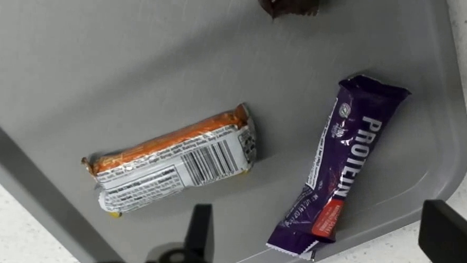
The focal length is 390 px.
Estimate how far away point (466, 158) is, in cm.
28.4
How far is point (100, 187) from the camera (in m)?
0.284
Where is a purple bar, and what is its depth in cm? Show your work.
Position in the image: (341, 168)
Opposite edges: (288, 254), (378, 81)
Span in pixels = sqrt((378 - 288)^2 + (254 - 81)^2) = 195 px
Real span ≈ 14.3 cm
Distance = focal length * real span / span in pixels = 390 * 14.3 / 195 = 28.6 cm
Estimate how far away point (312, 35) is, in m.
0.243
